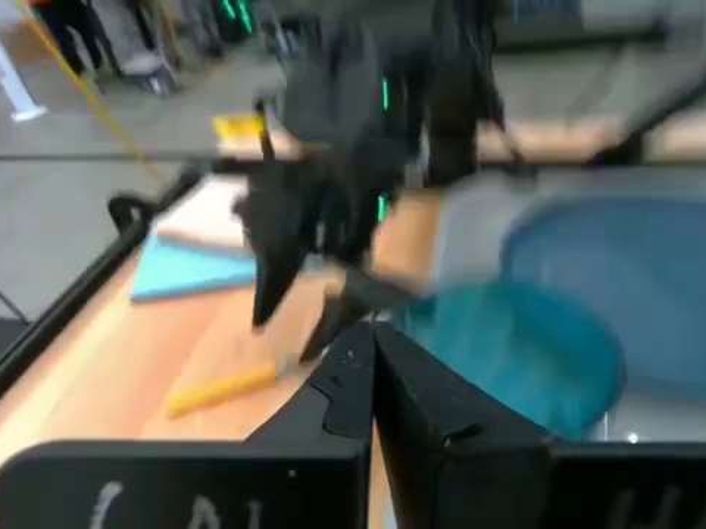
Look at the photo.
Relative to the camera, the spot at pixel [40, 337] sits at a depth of 453 mm.
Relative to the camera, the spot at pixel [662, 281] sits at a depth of 412 mm.
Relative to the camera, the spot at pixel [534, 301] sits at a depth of 213 mm.
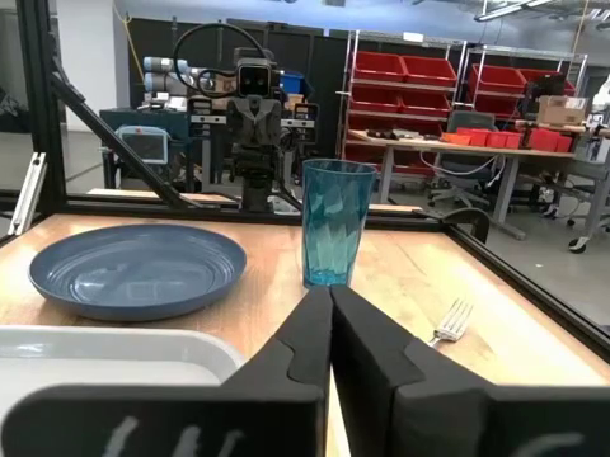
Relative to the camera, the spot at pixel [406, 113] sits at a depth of 3658 mm.
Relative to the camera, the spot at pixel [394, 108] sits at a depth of 3640 mm.
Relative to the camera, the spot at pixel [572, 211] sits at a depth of 3946 mm.
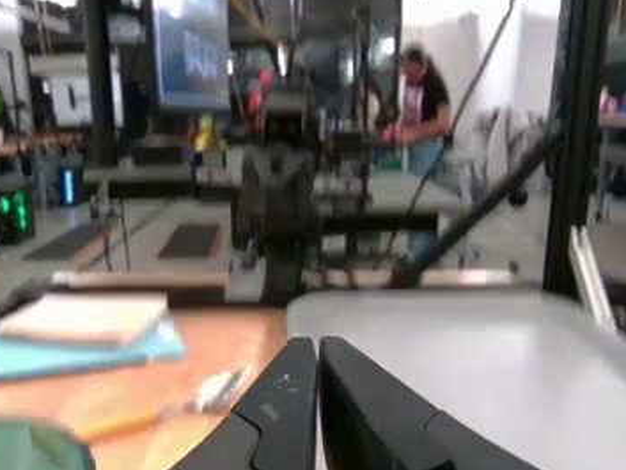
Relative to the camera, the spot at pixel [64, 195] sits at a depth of 5803 mm.
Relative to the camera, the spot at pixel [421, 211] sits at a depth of 1147 mm.
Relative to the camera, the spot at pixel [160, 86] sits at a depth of 1142 mm.
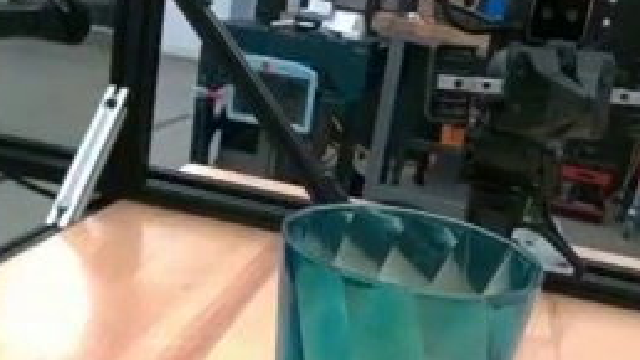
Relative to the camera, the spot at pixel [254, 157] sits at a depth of 2781 mm.
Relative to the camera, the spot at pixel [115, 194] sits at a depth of 781 mm.
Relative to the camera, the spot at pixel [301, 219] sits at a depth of 276 mm.
